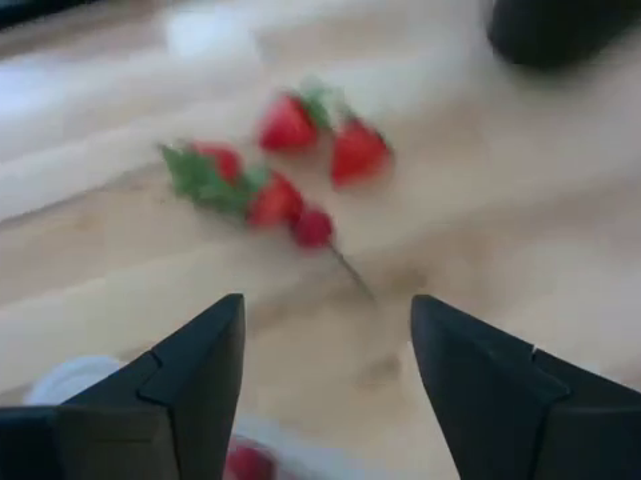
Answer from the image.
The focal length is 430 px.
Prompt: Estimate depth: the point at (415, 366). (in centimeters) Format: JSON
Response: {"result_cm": 22.9}

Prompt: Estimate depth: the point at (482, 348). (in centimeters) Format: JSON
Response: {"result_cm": 7.7}

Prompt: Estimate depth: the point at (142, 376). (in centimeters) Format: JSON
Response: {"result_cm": 6.3}

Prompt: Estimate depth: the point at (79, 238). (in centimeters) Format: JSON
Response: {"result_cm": 24.6}

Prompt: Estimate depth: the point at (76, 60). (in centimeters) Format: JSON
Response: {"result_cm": 27.9}

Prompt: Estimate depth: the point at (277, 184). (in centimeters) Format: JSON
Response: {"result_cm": 25.0}

